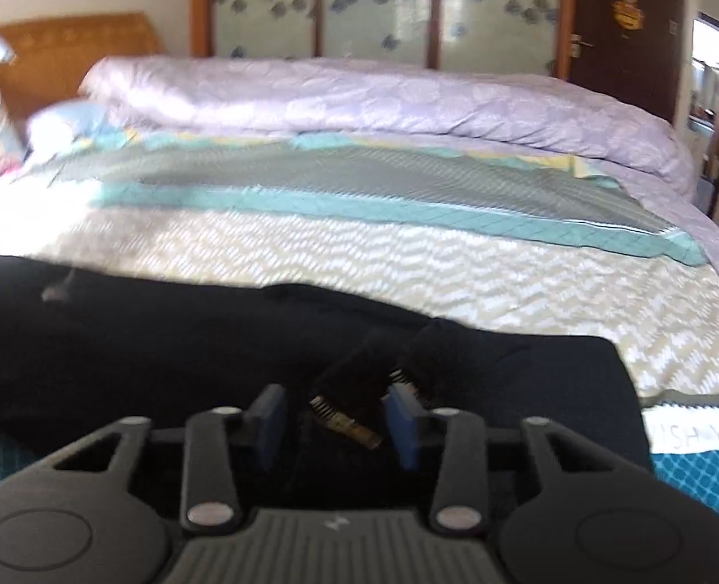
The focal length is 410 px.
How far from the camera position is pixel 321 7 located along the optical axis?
6.250 feet

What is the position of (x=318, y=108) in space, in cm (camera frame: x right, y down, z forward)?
(-10.2, -47.6, 101.8)

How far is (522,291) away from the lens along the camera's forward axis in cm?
38.5

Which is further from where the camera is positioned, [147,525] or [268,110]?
[268,110]

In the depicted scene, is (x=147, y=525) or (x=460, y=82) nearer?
(x=147, y=525)

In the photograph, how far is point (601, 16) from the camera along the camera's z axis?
5.584ft

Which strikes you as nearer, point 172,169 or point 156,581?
point 156,581

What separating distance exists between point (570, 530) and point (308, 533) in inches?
1.53

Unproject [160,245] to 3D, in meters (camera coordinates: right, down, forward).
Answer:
(-0.223, -0.054, 0.435)

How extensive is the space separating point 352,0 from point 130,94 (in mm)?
1390

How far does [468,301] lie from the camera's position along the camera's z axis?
1.201 ft

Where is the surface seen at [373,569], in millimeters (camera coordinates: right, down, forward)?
(2, 36, 46)

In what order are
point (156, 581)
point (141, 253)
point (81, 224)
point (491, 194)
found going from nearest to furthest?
point (156, 581) → point (141, 253) → point (81, 224) → point (491, 194)

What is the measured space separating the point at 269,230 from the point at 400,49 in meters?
1.943

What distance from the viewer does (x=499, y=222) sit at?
525 mm

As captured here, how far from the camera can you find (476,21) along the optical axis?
5.838 feet

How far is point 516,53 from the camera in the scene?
1.817 meters

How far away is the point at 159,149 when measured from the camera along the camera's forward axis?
0.770m

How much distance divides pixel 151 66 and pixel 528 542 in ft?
4.928

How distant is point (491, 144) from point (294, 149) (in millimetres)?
470

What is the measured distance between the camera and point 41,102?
3.407 feet

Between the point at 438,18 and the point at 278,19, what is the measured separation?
882 millimetres

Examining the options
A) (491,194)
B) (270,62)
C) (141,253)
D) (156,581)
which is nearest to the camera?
(156,581)
